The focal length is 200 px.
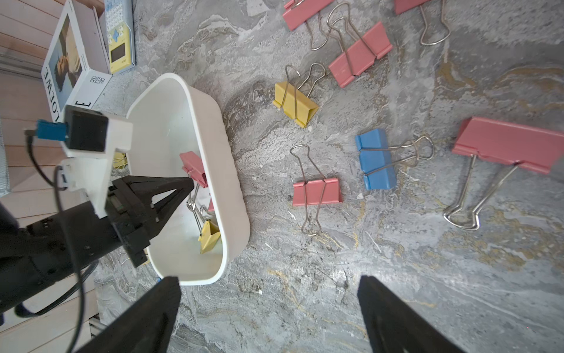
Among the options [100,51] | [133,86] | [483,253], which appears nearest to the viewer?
[483,253]

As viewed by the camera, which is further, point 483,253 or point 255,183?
point 255,183

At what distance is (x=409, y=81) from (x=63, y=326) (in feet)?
3.124

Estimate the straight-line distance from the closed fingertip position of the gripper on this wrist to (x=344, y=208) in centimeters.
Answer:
14.2

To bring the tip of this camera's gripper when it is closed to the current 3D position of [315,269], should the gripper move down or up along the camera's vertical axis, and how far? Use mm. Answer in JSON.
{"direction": "down", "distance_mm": 54}

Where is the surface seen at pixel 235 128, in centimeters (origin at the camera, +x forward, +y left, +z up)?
(27.6, 4.9, 6.0)

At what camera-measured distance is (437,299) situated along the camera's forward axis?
0.177 m

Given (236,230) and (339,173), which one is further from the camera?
(236,230)

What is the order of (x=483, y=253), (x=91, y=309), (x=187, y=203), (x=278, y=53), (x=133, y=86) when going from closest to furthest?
(x=483, y=253) → (x=278, y=53) → (x=187, y=203) → (x=133, y=86) → (x=91, y=309)

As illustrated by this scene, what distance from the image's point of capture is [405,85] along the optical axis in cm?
17.8

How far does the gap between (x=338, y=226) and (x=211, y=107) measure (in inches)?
8.20

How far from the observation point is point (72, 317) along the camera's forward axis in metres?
0.582

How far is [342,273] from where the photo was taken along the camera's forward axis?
0.218 meters

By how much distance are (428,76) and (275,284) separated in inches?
10.51

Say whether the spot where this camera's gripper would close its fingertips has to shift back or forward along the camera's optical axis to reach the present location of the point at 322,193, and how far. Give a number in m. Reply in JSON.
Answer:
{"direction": "forward", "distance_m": 0.112}

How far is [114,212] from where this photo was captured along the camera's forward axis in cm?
19.2

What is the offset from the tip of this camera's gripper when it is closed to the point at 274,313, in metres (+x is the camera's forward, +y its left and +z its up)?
(0.170, -0.004, -0.124)

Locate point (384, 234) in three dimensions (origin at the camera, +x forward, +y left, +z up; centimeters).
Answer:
(19.5, -11.3, -5.5)

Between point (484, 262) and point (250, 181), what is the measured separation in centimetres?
23.8

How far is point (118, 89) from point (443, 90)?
0.556 m

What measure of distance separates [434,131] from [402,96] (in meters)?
0.039

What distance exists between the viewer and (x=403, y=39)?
0.176m

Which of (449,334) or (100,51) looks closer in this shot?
(449,334)

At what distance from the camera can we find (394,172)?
18.7 cm

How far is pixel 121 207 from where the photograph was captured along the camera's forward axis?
0.195 m

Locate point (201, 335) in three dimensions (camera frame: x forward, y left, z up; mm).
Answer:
(344, 120, -262)

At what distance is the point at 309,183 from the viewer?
0.223 m
